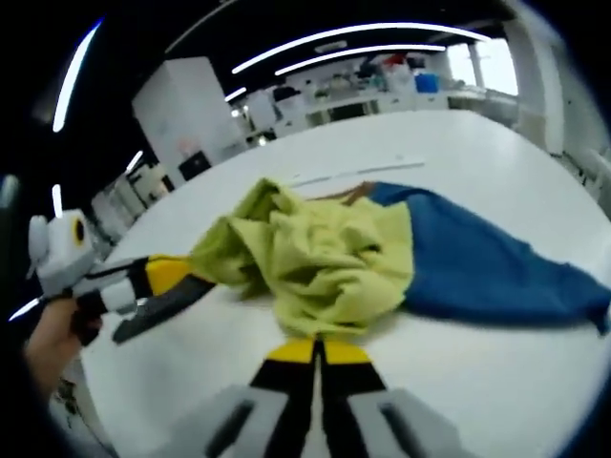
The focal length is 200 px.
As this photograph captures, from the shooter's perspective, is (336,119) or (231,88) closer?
(336,119)

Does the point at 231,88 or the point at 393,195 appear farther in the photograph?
the point at 231,88

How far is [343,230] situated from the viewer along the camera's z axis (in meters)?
0.151

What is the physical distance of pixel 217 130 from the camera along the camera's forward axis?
2185mm

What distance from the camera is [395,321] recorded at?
13.2 centimetres

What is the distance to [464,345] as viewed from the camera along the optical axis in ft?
0.317

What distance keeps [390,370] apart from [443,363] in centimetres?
3.7

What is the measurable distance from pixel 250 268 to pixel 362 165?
26.9 centimetres

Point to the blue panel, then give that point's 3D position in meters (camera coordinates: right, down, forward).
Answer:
(477, 262), at (0.141, 0.013, 0.130)

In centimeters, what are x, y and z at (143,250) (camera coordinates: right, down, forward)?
(-56.7, 1.0, 49.0)

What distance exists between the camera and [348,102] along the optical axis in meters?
1.783

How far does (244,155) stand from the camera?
872 mm

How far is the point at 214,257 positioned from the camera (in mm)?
181

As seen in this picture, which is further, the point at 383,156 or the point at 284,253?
the point at 383,156

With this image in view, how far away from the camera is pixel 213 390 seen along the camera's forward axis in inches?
5.03

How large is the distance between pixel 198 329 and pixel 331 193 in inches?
10.29

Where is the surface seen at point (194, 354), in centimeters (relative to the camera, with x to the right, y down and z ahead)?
(-12.6, 11.3, 16.2)

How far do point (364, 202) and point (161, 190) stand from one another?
5.767 metres
